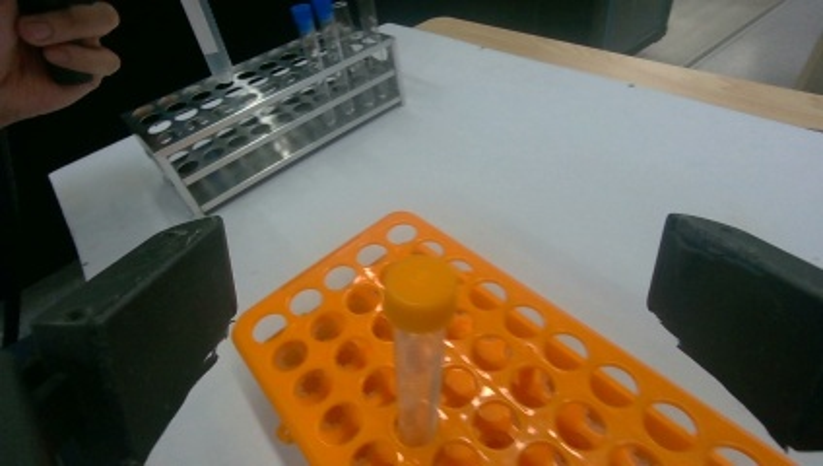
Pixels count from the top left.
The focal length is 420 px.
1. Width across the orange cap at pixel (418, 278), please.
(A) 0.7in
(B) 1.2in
(A)
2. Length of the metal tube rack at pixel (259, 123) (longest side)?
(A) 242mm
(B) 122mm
(A)
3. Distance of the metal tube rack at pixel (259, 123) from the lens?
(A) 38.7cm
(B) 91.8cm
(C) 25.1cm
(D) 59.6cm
(A)
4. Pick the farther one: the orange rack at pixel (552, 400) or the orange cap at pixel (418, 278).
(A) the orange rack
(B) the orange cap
(A)
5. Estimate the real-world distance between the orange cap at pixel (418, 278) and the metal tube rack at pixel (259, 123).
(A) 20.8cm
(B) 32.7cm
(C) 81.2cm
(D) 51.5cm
(B)
